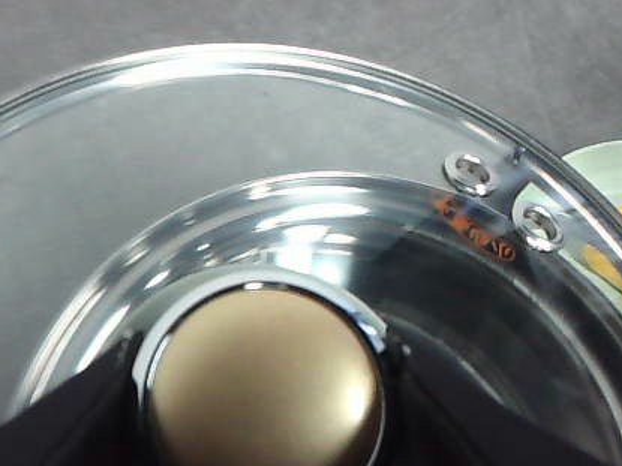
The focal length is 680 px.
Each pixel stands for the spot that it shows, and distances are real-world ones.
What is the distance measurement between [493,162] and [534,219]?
1.9cm

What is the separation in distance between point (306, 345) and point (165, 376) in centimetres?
2.3

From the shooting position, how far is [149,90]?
186 mm

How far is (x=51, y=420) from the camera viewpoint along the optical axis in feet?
0.304

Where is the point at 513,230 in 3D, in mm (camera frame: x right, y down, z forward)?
(51, -1, 176)

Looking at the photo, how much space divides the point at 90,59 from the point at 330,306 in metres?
0.471

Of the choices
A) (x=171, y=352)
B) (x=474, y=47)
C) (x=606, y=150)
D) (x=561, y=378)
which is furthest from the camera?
(x=474, y=47)

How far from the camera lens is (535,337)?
172 millimetres

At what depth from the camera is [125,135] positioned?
0.605 feet

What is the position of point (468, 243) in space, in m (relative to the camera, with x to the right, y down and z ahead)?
(0.040, 0.003, 0.177)

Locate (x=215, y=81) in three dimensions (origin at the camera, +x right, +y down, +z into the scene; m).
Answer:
(-0.027, -0.043, 0.189)

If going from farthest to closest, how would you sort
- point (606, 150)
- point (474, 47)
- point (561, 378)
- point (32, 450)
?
point (474, 47) → point (606, 150) → point (561, 378) → point (32, 450)

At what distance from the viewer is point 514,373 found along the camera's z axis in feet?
0.565

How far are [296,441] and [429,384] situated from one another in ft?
0.073

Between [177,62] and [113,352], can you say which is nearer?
[113,352]

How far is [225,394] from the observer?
0.105 meters

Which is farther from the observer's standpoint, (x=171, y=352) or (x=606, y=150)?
(x=606, y=150)

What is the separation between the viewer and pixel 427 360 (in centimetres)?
11.7

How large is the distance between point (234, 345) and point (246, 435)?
14mm

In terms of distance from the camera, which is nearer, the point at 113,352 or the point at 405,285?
the point at 113,352

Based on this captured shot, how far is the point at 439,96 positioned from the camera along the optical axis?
0.632 feet

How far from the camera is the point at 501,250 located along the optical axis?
0.575 ft

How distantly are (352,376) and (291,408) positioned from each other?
11mm
